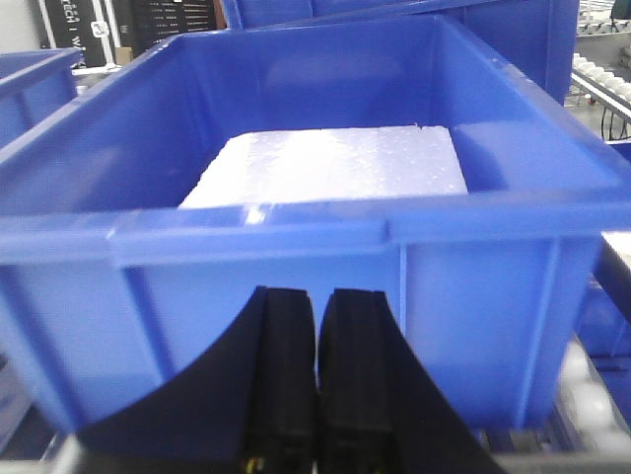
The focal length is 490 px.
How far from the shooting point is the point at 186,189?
58.2 cm

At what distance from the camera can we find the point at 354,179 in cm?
43.6

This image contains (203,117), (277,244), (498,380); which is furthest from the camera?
(203,117)

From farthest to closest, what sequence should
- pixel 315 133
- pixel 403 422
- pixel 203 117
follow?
pixel 203 117
pixel 315 133
pixel 403 422

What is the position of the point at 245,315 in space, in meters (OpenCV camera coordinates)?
(-0.013, 0.022, 0.107)

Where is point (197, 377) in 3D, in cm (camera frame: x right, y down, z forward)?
(-1.8, 2.8, 8.4)

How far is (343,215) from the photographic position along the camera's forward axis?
206 mm

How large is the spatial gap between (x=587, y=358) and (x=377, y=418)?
1.098 feet

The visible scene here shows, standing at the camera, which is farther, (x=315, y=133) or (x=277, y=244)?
(x=315, y=133)

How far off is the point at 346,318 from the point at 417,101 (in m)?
0.578

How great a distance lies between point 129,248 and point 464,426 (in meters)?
0.171

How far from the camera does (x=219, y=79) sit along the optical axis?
2.132ft

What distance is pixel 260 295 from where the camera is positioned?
11.6 cm

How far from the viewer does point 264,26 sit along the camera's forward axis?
0.659 m

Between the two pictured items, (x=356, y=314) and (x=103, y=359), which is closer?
(x=356, y=314)

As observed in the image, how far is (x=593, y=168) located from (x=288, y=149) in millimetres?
322

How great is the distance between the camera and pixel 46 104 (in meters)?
0.571

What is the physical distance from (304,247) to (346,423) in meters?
0.133

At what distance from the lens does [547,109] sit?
11.49 inches

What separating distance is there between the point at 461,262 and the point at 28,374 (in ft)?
0.804

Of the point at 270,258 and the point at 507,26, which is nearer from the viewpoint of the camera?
the point at 270,258

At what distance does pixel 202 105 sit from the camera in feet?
2.149

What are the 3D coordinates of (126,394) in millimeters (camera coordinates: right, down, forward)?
(-108, 108, 299)
